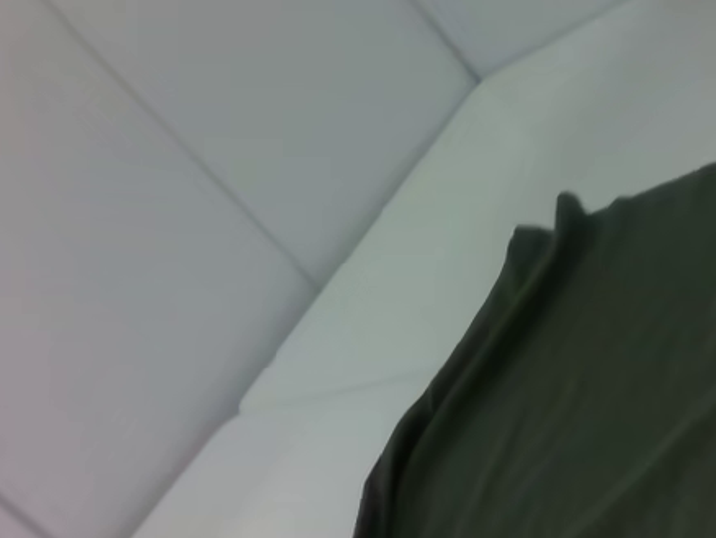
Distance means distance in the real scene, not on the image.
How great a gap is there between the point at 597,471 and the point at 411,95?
0.787 metres

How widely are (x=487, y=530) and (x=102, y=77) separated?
2.241 ft

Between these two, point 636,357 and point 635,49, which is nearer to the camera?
point 636,357

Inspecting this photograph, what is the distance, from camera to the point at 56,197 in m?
0.979

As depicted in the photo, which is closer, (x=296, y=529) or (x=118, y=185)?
(x=296, y=529)

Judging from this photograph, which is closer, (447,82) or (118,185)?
(118,185)

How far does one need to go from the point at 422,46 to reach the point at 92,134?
0.440m

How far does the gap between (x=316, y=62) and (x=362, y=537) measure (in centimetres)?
70.8

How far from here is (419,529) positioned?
57.6 centimetres

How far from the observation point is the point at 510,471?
55.6 cm

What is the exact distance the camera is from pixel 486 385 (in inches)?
25.31

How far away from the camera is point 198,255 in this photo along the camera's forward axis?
104.8cm

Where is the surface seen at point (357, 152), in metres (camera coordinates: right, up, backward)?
(-0.001, 0.138, -1.172)

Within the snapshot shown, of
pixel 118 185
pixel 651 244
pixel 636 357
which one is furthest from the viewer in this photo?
pixel 118 185

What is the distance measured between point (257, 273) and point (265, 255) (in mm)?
23

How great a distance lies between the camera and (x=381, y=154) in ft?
3.901

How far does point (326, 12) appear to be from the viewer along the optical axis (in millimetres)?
1174

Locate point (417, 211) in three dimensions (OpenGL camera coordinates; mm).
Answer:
(64, 61, -1057)

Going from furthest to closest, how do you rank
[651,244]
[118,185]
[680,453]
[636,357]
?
[118,185]
[651,244]
[636,357]
[680,453]

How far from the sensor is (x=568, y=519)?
0.489m

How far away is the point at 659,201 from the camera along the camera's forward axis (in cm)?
67.5

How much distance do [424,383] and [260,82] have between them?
51.3 centimetres

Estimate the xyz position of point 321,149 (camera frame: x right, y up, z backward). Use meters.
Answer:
(-0.043, 0.139, -1.148)
